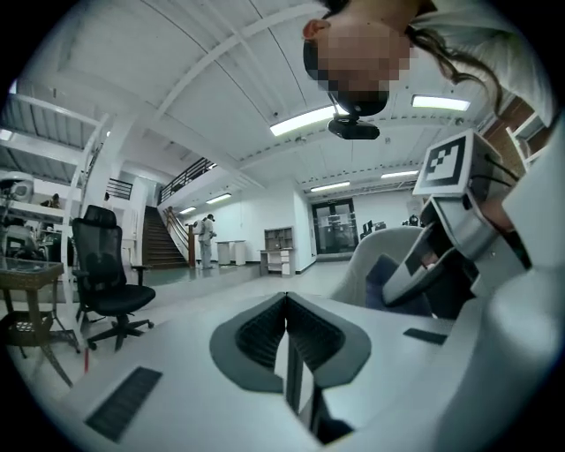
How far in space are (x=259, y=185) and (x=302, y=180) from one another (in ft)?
4.77

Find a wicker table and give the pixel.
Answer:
(26, 296)

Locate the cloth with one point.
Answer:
(384, 278)

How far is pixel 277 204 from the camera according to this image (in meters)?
3.90

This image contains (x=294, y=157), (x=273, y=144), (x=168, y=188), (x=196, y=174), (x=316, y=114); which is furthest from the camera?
(x=168, y=188)

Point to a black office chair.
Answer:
(107, 274)

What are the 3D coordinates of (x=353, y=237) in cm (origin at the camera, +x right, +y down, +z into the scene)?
(275.1, 39.1, 488.4)

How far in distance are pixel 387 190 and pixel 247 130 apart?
517.1cm

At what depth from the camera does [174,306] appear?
1351mm

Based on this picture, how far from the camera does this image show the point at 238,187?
14.356 ft

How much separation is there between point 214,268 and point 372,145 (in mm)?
4943

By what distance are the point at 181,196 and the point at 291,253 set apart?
4458 mm

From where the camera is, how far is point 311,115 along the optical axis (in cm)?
145.9

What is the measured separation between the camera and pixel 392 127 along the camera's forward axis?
65.72 inches

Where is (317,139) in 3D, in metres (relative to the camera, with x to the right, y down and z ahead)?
(0.638, -1.671, 2.213)

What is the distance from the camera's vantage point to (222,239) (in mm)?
4633

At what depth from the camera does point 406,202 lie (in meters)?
4.11

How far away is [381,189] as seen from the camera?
437.7cm

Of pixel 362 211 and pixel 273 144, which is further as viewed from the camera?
pixel 362 211

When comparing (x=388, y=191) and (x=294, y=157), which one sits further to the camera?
(x=388, y=191)
